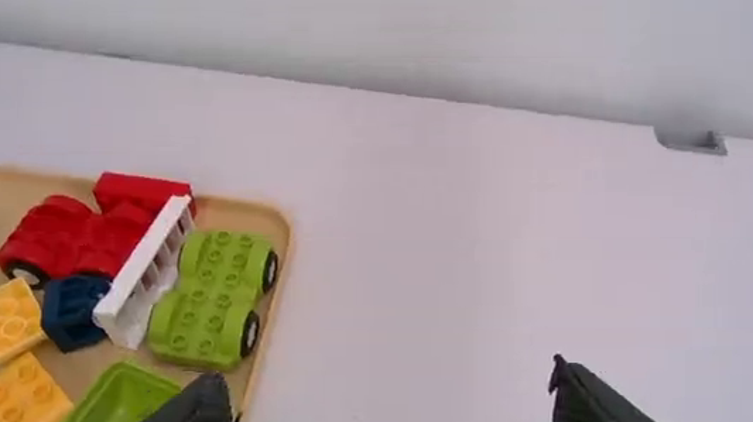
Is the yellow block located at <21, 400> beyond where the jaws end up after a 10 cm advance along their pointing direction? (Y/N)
Y.
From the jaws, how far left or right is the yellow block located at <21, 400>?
Left: 20.1 cm.
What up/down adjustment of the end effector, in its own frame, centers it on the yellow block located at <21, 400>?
Down: 15.7 cm.
